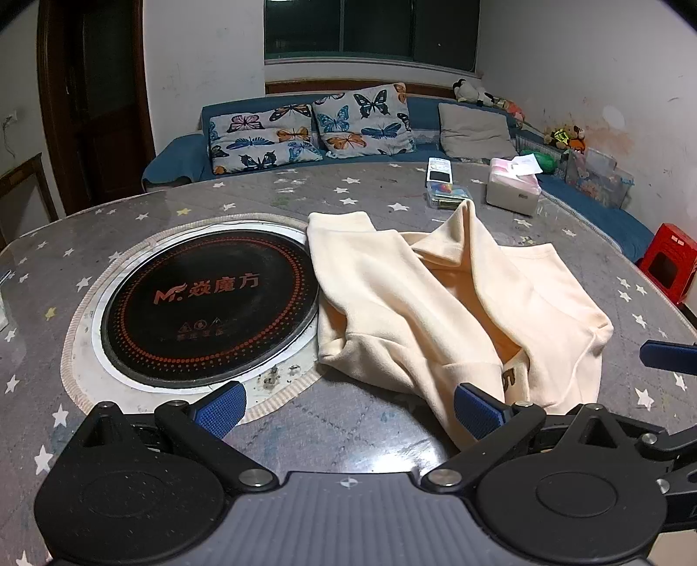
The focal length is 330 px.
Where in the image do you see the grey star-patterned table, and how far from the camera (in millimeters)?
(349, 427), 197 millimeters

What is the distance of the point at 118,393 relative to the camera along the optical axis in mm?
204

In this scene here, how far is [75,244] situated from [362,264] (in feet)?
1.557

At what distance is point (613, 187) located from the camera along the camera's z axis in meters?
1.384

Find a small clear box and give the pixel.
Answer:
[447, 194]

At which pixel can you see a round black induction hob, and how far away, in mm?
[208,305], 286 mm

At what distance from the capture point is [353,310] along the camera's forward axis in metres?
0.230

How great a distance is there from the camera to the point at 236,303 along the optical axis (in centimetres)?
29.0

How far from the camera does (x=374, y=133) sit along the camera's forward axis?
1.802 m

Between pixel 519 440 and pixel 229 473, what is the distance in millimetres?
71

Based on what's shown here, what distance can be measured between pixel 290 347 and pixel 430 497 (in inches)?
8.11

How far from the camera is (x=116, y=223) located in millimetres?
426

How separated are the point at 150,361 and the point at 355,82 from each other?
8.191 feet

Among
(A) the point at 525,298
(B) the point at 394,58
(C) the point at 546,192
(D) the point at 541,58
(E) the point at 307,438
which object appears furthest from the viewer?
(B) the point at 394,58

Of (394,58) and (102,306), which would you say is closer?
(102,306)

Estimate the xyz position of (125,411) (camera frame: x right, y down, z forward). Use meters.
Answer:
(-0.170, 0.079, 0.192)

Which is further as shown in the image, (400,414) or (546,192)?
(546,192)

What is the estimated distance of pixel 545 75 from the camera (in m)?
1.735

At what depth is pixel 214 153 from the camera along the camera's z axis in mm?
1550

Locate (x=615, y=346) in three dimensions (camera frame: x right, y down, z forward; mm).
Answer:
(270, 41, 247)

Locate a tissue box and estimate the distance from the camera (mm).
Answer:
(514, 192), 445 mm

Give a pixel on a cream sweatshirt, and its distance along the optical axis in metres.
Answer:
(436, 305), 0.235 metres
